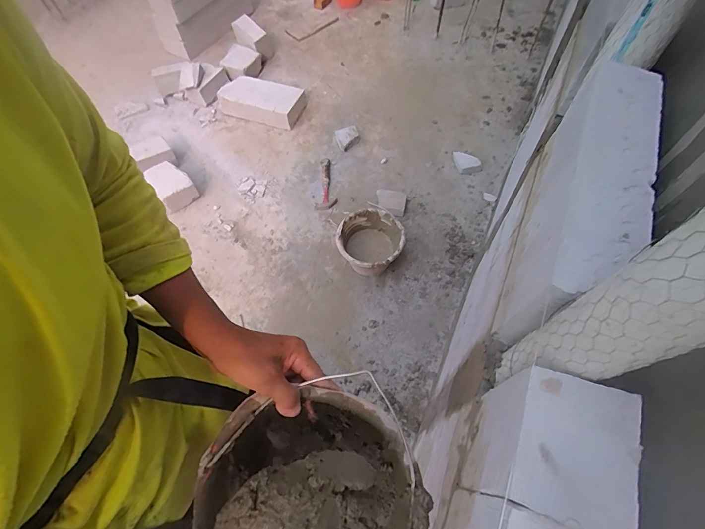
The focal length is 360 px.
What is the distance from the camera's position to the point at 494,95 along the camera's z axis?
210.6cm

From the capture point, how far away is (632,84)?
1.961 ft

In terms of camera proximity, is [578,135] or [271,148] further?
[271,148]

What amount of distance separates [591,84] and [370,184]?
3.406 ft

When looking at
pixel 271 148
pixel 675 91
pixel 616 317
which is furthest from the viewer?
pixel 271 148

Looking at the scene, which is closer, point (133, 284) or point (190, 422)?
point (133, 284)

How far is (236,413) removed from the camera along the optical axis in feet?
1.248

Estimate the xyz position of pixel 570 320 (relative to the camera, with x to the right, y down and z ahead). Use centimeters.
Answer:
(21.2, 5.4, 35.1)

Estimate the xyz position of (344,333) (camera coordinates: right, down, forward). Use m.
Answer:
(-0.029, 0.248, 1.304)

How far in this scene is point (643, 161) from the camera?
0.502 metres

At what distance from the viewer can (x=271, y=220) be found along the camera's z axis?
5.217 ft

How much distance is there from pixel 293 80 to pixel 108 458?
230.0 cm

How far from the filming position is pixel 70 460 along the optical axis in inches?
9.96

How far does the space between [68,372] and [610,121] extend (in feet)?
2.552

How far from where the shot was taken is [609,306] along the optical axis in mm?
298

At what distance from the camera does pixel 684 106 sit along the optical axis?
1.940 ft

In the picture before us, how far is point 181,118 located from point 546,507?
87.50 inches

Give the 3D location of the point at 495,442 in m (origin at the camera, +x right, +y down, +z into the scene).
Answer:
(0.157, 0.196, 0.397)

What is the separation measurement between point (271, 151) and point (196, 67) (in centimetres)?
69.3

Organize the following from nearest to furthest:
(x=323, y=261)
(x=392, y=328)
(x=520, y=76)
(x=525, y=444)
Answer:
1. (x=525, y=444)
2. (x=392, y=328)
3. (x=323, y=261)
4. (x=520, y=76)

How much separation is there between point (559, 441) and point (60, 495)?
1.357ft

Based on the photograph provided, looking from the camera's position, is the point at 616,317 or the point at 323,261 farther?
the point at 323,261

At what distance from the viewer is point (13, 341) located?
0.177 metres
